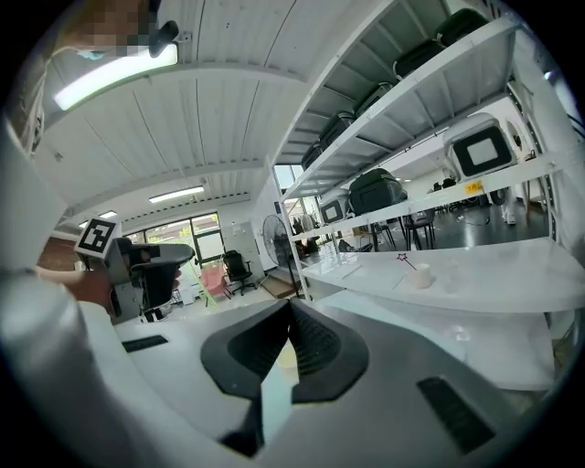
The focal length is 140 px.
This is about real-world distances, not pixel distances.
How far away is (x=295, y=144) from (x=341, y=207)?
799 mm

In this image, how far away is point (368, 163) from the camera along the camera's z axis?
1.025 meters

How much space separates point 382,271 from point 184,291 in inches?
182.45

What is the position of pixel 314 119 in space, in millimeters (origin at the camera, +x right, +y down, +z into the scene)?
(188, -911, 920)

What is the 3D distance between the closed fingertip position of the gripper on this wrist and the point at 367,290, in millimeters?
763

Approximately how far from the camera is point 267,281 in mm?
3372

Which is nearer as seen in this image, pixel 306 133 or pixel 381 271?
pixel 381 271

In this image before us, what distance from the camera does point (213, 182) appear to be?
3223mm

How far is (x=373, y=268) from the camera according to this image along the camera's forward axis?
887 millimetres

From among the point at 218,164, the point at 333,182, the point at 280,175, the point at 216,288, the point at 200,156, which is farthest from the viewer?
the point at 280,175

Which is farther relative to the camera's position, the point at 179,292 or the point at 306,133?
the point at 179,292

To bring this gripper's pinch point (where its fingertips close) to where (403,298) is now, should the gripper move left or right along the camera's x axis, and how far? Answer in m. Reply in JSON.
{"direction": "right", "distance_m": 0.525}

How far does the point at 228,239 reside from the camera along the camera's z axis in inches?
152.22

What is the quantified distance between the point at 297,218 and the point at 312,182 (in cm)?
409.7

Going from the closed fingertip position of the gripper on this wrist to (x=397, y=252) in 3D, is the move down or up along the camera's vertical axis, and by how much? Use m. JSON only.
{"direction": "down", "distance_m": 0.123}

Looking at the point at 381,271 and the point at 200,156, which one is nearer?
the point at 381,271

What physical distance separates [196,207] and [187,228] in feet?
2.478

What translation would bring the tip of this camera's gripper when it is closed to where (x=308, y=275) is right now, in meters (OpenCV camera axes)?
(0.171, 0.371, 1.188)

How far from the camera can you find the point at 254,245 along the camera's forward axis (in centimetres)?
414.6

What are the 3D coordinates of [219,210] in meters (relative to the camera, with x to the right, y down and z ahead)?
(-2.373, -0.706, 4.219)

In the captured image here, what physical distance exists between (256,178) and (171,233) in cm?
329.4

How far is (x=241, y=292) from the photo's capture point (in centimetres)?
312.5

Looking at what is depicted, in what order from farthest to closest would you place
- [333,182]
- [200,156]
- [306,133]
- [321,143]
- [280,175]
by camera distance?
[280,175] → [200,156] → [333,182] → [306,133] → [321,143]

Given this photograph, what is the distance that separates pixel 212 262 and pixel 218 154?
128.09 inches

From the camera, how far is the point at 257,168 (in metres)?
2.939

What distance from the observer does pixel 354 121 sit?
643 mm

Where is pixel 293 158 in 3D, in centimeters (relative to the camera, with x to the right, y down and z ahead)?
(2.6, -84.1, 146.4)
